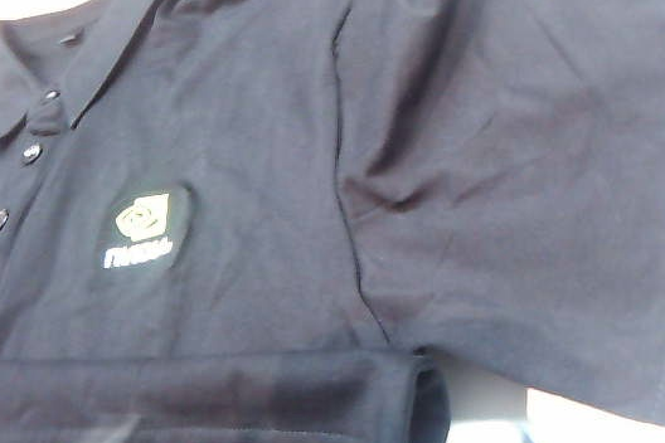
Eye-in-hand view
Suppose the collar at pixel [8, 92] stays put and the gripper edges right from the camera's view. Does the gap between them shrink?
=> No
Does hugging the right side of the frame give more or less clearance from the collar at pixel [8, 92] than hugging the left side?
=> More
